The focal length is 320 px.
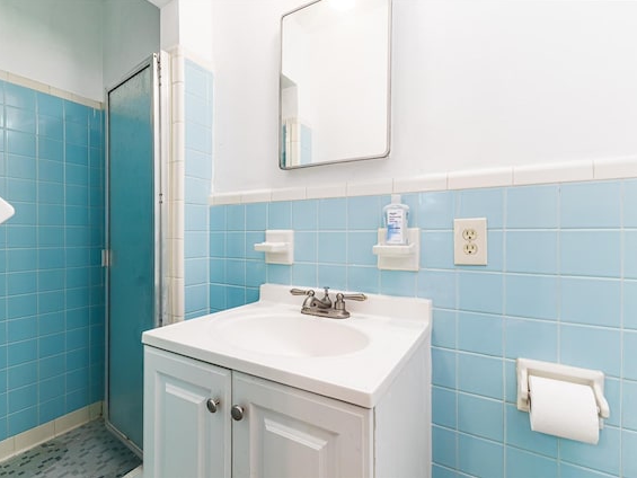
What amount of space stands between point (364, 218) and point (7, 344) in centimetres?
178

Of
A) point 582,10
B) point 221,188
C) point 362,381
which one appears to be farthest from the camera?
point 221,188

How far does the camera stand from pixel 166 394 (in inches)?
31.5

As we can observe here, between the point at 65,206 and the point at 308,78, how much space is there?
151 cm

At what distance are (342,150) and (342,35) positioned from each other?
15.1 inches

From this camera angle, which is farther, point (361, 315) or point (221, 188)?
point (221, 188)

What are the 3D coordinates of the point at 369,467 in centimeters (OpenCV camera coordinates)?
(8, 38, 52)

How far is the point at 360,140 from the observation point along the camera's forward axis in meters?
1.04

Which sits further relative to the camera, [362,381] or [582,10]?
[582,10]

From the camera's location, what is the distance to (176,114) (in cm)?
127

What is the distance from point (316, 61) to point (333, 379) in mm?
1040

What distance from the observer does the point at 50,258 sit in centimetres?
166

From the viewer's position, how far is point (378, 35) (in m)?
1.00

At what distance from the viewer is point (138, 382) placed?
1.40 metres

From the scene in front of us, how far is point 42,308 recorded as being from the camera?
5.35ft

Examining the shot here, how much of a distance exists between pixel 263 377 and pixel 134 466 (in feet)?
4.03

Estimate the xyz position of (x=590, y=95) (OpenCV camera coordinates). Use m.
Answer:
(0.65, -0.34, 0.75)

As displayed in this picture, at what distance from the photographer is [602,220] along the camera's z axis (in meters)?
0.73

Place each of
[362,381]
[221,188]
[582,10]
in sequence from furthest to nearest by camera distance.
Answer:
[221,188] → [582,10] → [362,381]

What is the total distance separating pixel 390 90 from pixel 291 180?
451 millimetres

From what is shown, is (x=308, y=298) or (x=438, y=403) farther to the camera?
(x=308, y=298)

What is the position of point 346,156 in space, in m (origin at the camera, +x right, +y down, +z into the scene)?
(0.09, -0.28, 1.06)

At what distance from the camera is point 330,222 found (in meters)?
1.09
